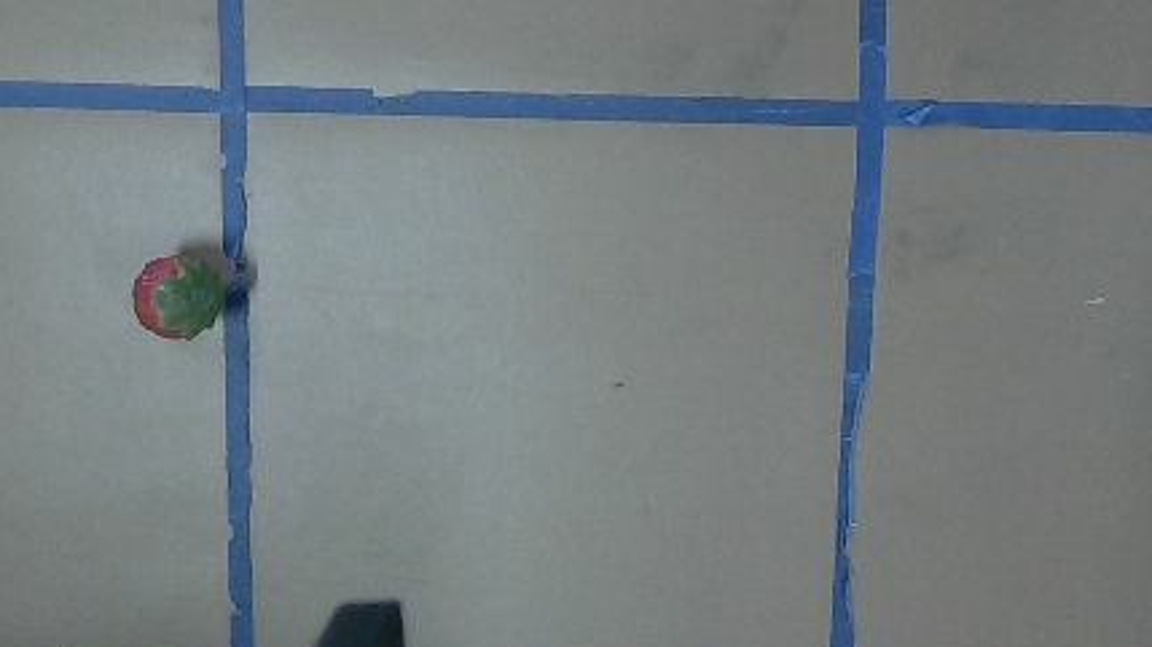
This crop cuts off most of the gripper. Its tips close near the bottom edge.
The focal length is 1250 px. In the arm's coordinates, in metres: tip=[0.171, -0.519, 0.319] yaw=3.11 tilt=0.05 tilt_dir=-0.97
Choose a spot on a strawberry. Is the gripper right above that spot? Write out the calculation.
Strawberry: at (181, 291)
Where the gripper would land: (748, 273)
Error right in the image ≈ -0.208 m
Error up in the image ≈ 0.000 m
Image right, in the arm's axes = (cos(yaw), sin(yaw)) = (cos(3.11), sin(3.11)) = (-1.000, 0.032)
Image up, in the arm's axes = (-sin(yaw), cos(yaw)) = (-0.032, -1.000)
Move = error right × image right + error up × image up = -0.208 × (-1.000, 0.032) + 0.000 × (-0.032, -1.000) = (0.208, -0.007) m
New position = tip + move = (0.171, -0.519) + (0.208, -0.007) = (0.379, -0.526) m
Distance to move = √(0.208² + (-0.007)²) = 0.208 m
Lined up (within 0.02 m)? 0.208 ≥ 0.02, so no
